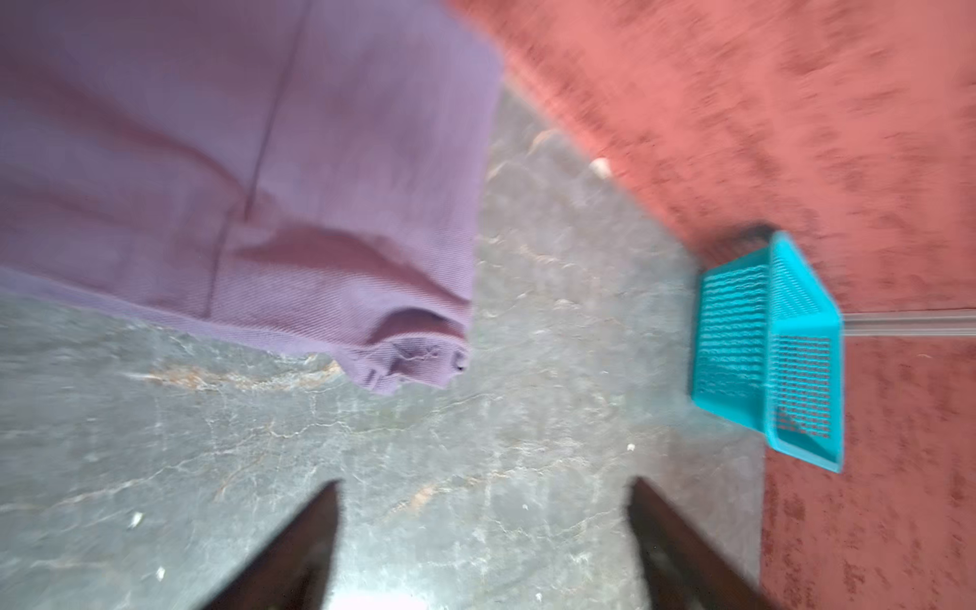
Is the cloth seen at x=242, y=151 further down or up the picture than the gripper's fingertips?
Up.
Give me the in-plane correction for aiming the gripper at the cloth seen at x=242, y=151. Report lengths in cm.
Left: 13.3 centimetres and up: 7.3 centimetres.
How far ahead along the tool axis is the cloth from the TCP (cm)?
14.0 centimetres.
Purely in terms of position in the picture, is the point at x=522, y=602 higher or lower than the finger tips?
Lower.
